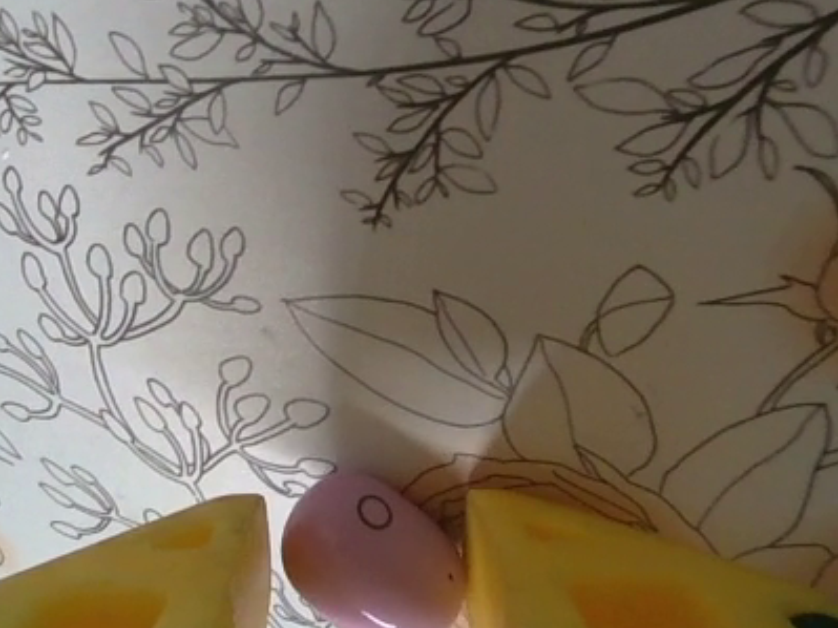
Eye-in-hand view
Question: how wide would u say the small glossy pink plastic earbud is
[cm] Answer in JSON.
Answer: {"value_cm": 2.1}

